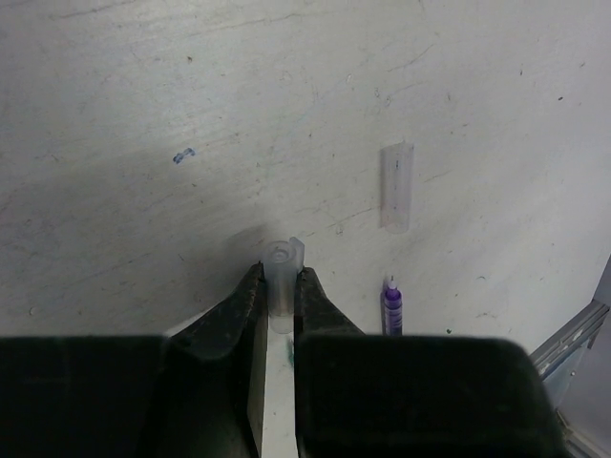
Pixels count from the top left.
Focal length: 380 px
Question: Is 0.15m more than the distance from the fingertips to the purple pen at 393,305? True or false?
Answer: true

